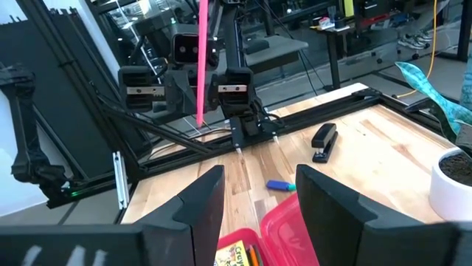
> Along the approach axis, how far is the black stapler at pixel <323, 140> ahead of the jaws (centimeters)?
Approx. 37.9 cm.
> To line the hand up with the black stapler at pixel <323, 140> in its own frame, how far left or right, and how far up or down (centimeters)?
To center the black stapler at pixel <323, 140> on the tool axis, the gripper moves 16.6 cm right and 13.9 cm down.
